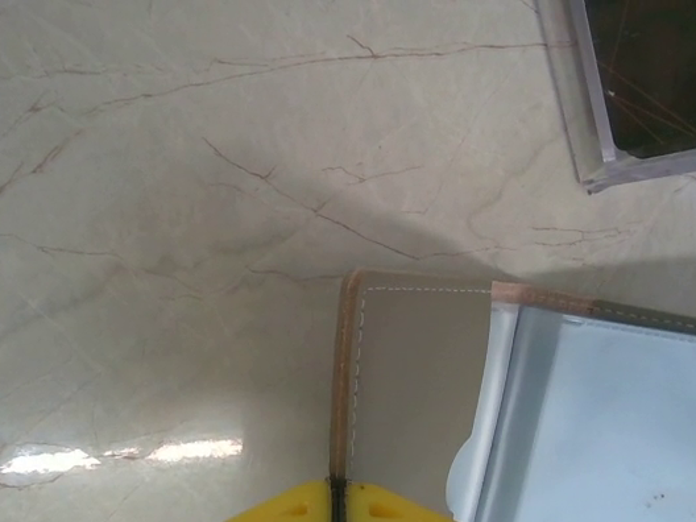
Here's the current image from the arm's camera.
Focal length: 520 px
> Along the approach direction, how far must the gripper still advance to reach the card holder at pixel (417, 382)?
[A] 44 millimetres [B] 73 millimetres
A
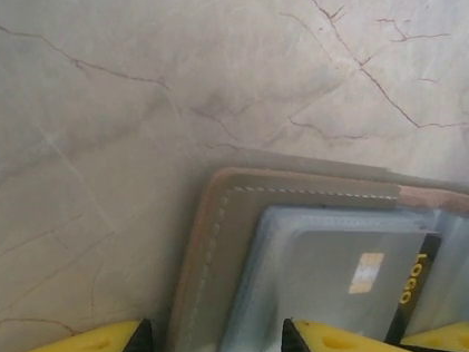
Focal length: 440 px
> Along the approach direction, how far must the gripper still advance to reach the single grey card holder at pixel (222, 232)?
5 millimetres
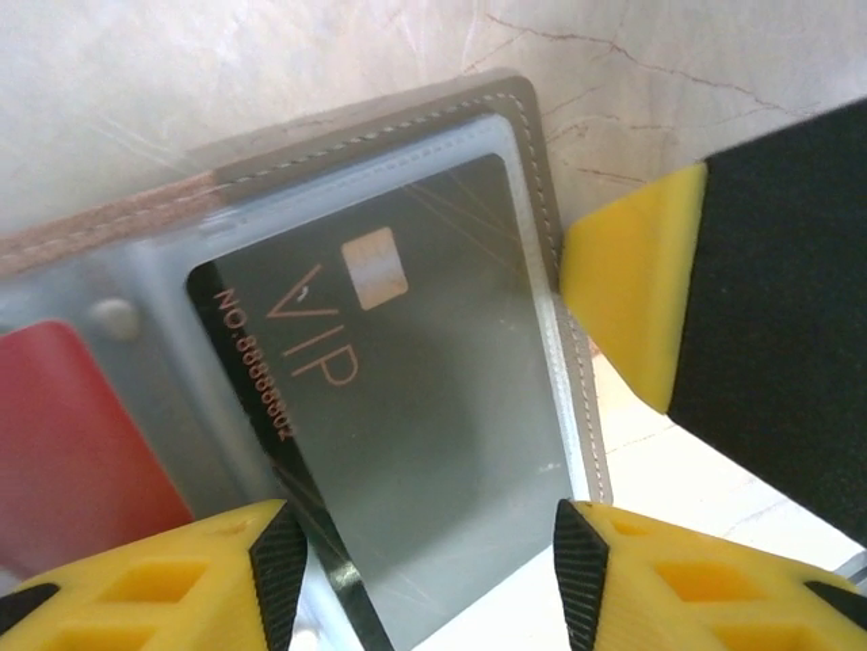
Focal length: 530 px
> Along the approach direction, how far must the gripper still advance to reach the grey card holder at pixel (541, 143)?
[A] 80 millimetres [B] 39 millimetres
B
